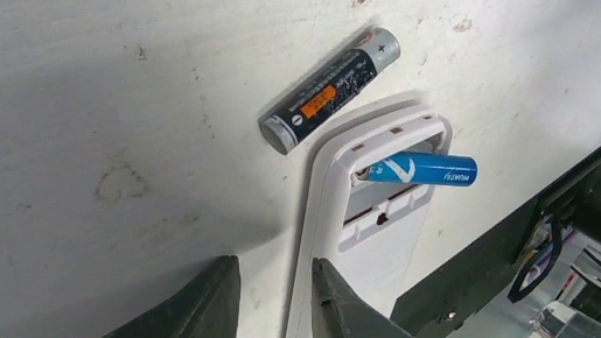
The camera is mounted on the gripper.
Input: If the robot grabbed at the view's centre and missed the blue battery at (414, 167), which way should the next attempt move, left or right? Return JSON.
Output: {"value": "right"}
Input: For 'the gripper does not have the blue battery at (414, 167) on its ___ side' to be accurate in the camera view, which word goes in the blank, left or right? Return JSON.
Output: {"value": "left"}
